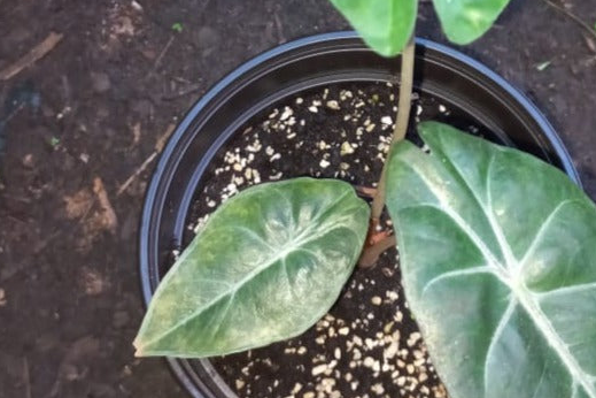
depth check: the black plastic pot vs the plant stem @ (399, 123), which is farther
the black plastic pot
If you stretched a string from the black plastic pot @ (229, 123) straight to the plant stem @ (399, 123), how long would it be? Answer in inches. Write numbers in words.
five inches
